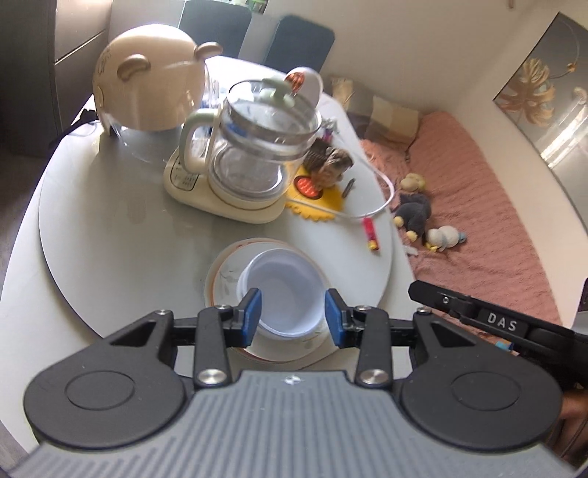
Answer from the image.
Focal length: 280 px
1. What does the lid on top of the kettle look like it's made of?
Clear glass or plastic
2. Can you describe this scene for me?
An open black gripper is over a pale table with a white bowl on a plate, a kettle with a clear lid and a cream rounded appliance, while soft toys lie on pink bedding to the right.
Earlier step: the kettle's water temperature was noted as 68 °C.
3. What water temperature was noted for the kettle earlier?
The water temperature was noted as 68 °C.
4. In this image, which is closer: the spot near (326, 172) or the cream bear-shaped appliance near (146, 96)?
The cream bear-shaped appliance
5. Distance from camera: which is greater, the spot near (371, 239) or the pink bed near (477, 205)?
The pink bed
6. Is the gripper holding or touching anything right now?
The gripper's jaws are open and don't appear to be holding anything.
